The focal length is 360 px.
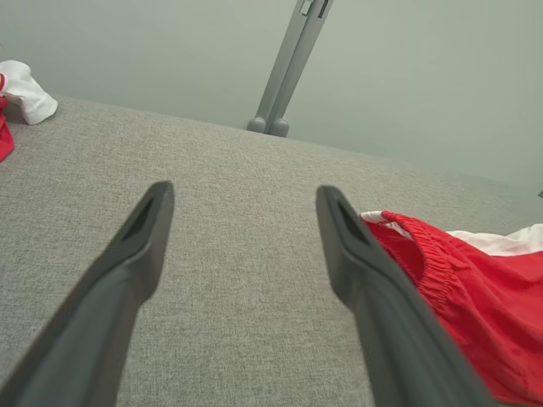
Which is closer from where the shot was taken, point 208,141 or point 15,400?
point 15,400

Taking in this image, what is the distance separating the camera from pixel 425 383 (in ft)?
0.209

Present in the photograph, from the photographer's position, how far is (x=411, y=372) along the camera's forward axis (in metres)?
0.066

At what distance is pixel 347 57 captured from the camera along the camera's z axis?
2.740ft

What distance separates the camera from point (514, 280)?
293 millimetres

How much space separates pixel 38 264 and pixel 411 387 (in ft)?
0.680

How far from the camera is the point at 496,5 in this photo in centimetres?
83.7

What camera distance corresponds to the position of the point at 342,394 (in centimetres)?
21.0

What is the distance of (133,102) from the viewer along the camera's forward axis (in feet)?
2.501

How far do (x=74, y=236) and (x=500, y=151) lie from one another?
48.22 inches

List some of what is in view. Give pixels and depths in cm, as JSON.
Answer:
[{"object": "vertical post", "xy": [310, 29], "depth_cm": 76.4}, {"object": "shorts", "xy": [536, 313], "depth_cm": 28.0}]

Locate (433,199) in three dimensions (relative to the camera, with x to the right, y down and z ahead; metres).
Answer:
(0.204, -0.005, 0.472)

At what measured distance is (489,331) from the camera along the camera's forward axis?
0.256m

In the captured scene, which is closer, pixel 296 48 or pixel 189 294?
pixel 189 294

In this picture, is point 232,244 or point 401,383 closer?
point 401,383

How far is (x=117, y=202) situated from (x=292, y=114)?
27.22 inches

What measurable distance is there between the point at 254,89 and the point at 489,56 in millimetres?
587

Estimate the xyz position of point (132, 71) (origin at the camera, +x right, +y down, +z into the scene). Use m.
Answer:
(-0.293, -0.280, 0.728)
